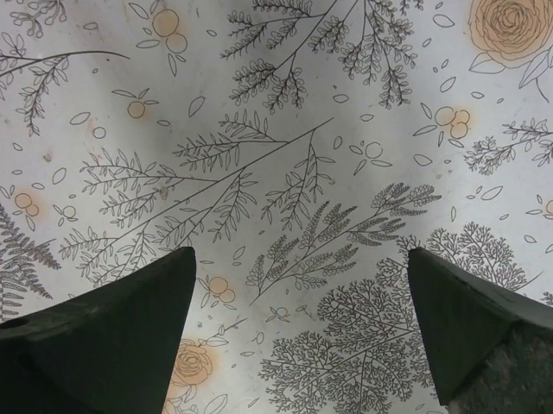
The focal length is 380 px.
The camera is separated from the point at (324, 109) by 17.6 cm.
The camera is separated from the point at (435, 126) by 17.3 cm.
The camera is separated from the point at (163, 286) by 11.8 cm.
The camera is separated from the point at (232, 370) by 21.0 cm.
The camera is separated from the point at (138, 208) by 19.6 cm.
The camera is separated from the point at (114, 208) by 19.7 cm.
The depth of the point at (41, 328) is 7.3 cm.
